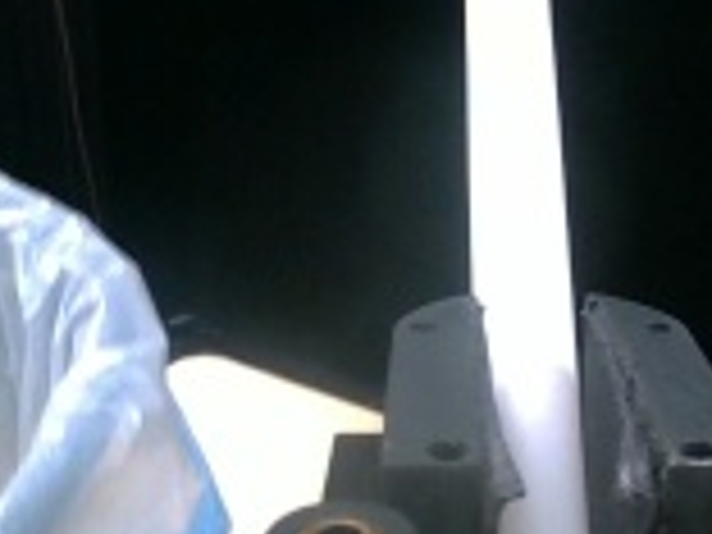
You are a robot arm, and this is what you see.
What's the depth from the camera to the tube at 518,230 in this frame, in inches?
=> Roughly 4.6 in.
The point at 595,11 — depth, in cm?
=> Roughly 119.3 cm from the viewpoint.
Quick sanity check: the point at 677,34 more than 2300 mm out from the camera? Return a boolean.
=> False
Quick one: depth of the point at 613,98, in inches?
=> About 48.1 in from the camera.
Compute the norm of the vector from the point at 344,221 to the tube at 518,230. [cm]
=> My estimate is 143.5 cm.
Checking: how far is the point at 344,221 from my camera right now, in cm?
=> About 155.0 cm.
